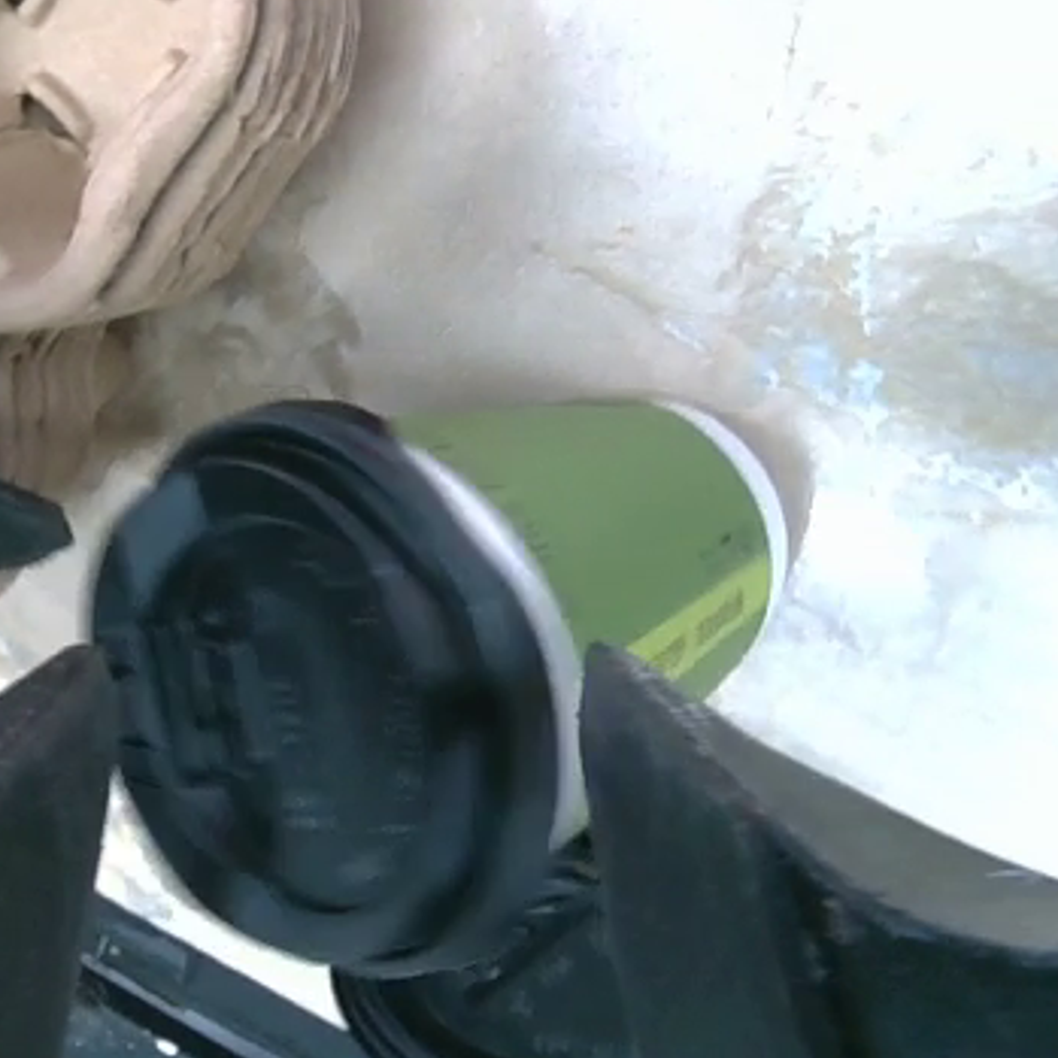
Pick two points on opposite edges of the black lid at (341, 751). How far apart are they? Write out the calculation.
Real size ≈ 8.3 cm
Edges: (268, 407), (388, 970)
Apparent size = √((388 − 268)² + (970 − 407)²) = 576 px
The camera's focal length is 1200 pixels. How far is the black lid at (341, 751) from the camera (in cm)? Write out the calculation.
Depth = focal length × real size / apparent size = 1200 × 8.3 / 576 = 17.3 cm
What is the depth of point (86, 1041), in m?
0.41
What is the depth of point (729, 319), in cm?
25.1
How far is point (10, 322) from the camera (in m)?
0.23
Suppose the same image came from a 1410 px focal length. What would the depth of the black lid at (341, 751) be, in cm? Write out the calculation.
Depth = focal length × real size / apparent size = 1410 × 8.3 / 576 = 20.3 cm
